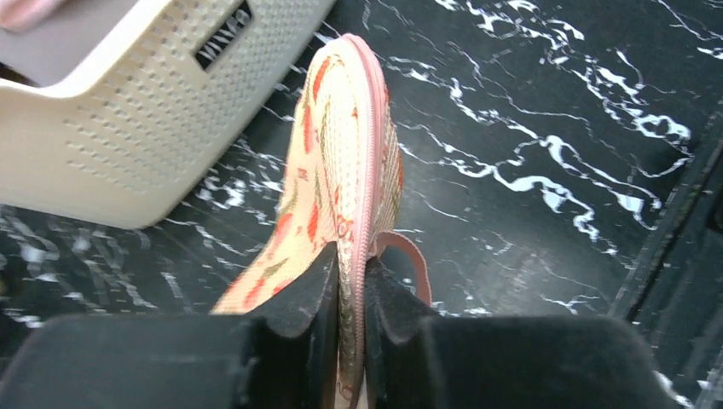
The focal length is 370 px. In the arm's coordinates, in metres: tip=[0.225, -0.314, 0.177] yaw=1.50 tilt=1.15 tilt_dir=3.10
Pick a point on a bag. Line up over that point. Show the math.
Bag: at (342, 163)
Spot straight below the gripper: (350, 254)
Gap right in the picture ≈ 0.001 m
Gap up in the picture ≈ 0.023 m
Picture right, in the arm's axes = (cos(yaw), sin(yaw)) = (cos(1.50), sin(1.50)) = (0.071, 0.997)
Picture up, in the arm's axes = (-sin(yaw), cos(yaw)) = (-0.997, 0.071)
Move = gap right · picture right + gap up · picture up = 0.001 · (0.071, 0.997) + 0.023 · (-0.997, 0.071) = (-0.023, 0.003) m
Target = tip + move = (0.225, -0.314) + (-0.023, 0.003) = (0.202, -0.311) m
Distance to move = √((-0.023)² + 0.003²) = 0.023 m
Lined up already (within 0.02 m)? 0.023 ≥ 0.02, so no
